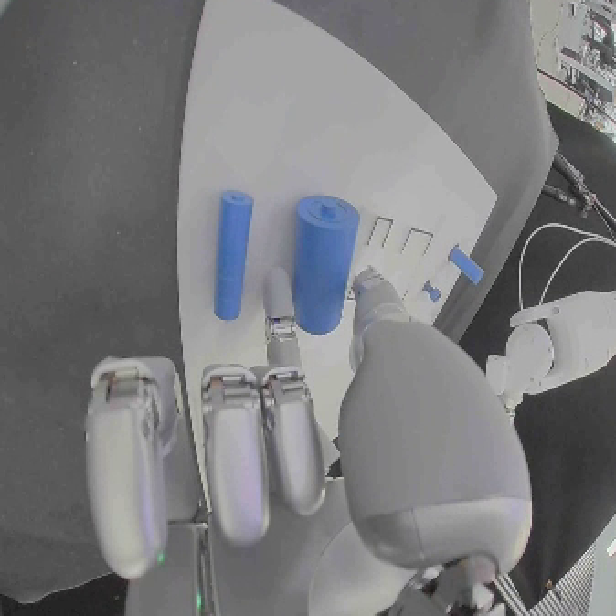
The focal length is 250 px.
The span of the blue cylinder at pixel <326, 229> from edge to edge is 3 centimeters.
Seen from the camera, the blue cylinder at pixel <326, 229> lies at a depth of 11 centimeters.
